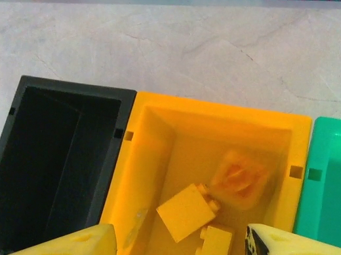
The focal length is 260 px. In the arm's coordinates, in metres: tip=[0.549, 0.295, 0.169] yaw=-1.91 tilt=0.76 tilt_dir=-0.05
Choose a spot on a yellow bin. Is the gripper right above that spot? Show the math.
Yellow bin: at (166, 133)
Where the gripper would land: (222, 221)
Gap right in the image ≈ -0.044 m
Gap up in the image ≈ 0.077 m
Image right, in the arm's axes = (cos(yaw), sin(yaw)) = (cos(-1.91), sin(-1.91)) = (-0.333, -0.943)
Image up, in the arm's axes = (-sin(yaw), cos(yaw)) = (0.943, -0.333)
Move = gap right * image right + gap up * image up = -0.044 * (-0.333, -0.943) + 0.077 * (0.943, -0.333) = (0.087, 0.016) m
Target = tip + move = (0.549, 0.295) + (0.087, 0.016) = (0.636, 0.311) m
Length of the move = sqrt(0.087^2 + 0.016^2) = 0.088 m
Lined up (within 0.02 m)? 0.088 >= 0.02, so no
